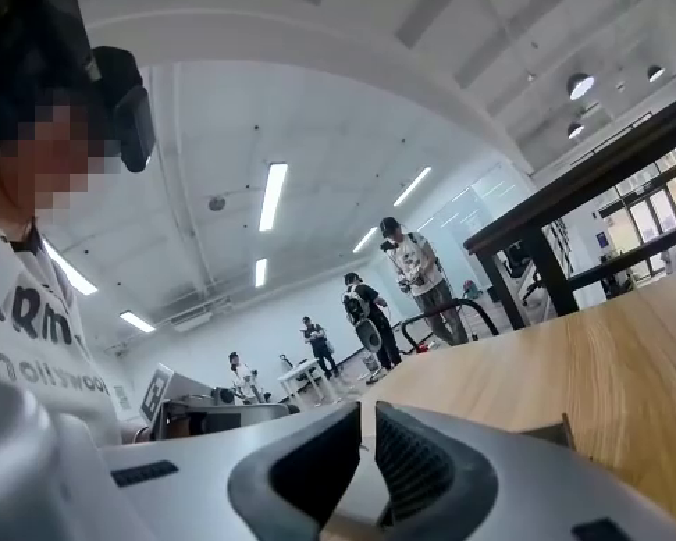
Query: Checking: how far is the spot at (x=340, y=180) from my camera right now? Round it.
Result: 4.3 m
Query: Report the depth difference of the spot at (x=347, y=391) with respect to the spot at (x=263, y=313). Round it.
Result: -2.1 m
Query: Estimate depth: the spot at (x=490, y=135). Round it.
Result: 2.2 m
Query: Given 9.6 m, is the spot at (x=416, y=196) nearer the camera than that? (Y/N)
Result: Y
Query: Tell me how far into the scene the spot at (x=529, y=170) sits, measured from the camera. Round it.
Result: 4.1 m
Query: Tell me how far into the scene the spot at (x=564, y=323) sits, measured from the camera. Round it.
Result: 0.3 m
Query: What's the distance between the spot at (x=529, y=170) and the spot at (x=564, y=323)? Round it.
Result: 6.7 m
